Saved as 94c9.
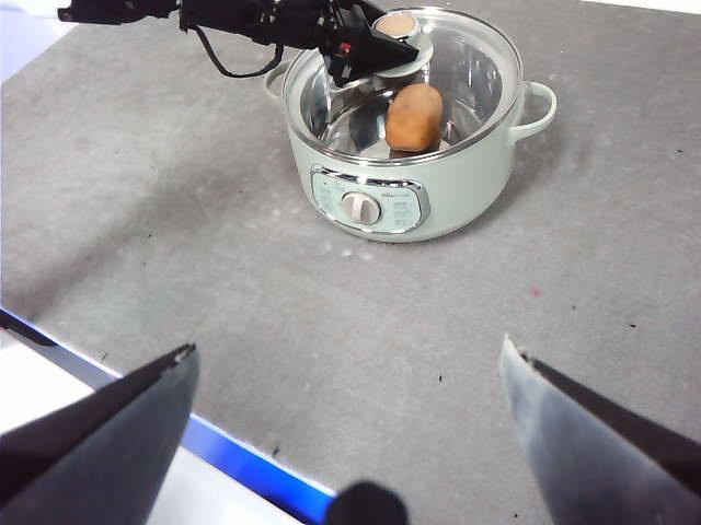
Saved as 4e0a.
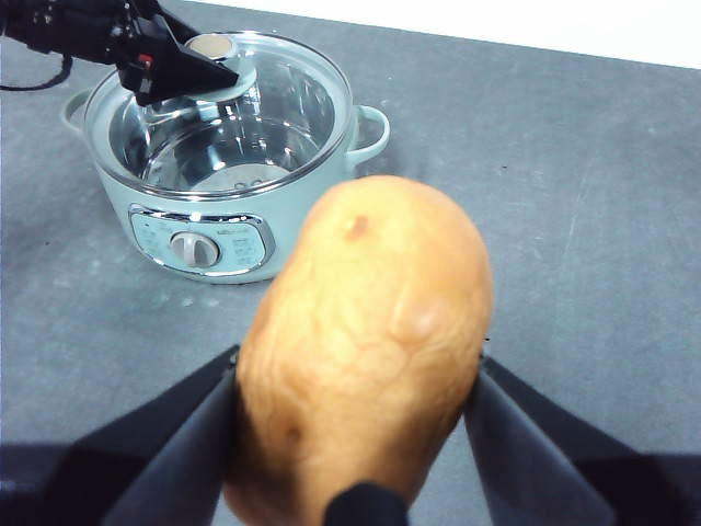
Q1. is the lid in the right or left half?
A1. left

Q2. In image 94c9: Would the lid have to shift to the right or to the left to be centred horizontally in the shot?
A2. left

